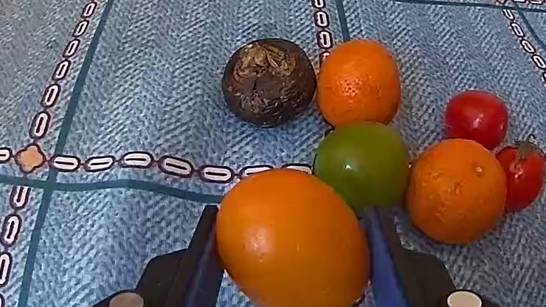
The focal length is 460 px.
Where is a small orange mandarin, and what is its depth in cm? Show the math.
Position in the image: (358, 85)
Opposite edges: (317, 84), (399, 79)
Span in pixels = sqrt((399 - 317)^2 + (84 - 79)^2) = 82 px
True span ≈ 3.3 cm
Distance from the camera = focal length * true span / span in pixels = 460 * 3.3 / 82 = 18.5 cm
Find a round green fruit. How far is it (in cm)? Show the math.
Position in the image: (363, 159)
Opposite edges: (330, 131), (402, 193)
Span in pixels = sqrt((402 - 330)^2 + (193 - 131)^2) = 95 px
True span ≈ 3.4 cm
Distance from the camera = focal length * true span / span in pixels = 460 * 3.4 / 95 = 16.5 cm
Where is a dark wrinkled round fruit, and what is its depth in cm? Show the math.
Position in the image: (268, 82)
Opposite edges: (222, 82), (315, 82)
Span in pixels = 315 - 222 = 93 px
True span ≈ 3.9 cm
Distance from the camera = focal length * true span / span in pixels = 460 * 3.9 / 93 = 19.3 cm
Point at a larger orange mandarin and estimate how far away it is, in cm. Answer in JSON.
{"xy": [293, 248], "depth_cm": 9.9}
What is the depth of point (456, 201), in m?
0.15
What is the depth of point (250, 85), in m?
0.18
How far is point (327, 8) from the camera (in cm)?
25.1
